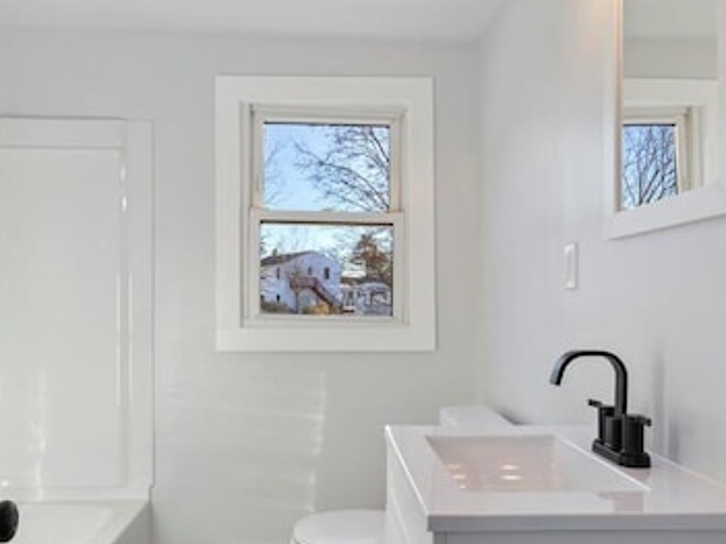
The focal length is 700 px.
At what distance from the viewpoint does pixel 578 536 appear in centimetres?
95

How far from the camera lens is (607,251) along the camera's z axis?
1.60 metres

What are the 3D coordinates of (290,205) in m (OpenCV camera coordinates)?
(-0.30, -0.27, 2.88)

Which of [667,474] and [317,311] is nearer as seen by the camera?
[667,474]

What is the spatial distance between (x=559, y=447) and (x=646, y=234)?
47 centimetres

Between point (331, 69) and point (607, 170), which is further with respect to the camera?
point (331, 69)

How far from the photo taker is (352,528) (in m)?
2.21

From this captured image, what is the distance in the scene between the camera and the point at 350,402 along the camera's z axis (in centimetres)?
280

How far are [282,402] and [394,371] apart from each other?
0.47 meters

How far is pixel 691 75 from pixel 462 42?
1.74 meters

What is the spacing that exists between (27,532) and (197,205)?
138cm

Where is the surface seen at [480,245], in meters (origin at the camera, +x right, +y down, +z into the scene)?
(0.47, -0.10, 2.82)

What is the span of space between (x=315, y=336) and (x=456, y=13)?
132cm

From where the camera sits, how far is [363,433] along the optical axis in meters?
2.79

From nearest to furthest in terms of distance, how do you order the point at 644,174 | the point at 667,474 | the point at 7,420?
the point at 667,474
the point at 644,174
the point at 7,420

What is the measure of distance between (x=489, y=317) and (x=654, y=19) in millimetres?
1446

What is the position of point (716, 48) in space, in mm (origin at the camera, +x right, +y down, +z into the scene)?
(566, -356, 1158)

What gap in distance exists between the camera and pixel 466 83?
2892 mm

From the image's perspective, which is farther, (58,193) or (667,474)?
(58,193)

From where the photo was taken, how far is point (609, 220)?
1.56 meters

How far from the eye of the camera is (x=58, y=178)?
107 inches

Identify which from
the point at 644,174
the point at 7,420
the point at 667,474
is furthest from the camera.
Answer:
the point at 7,420

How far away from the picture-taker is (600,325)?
163cm
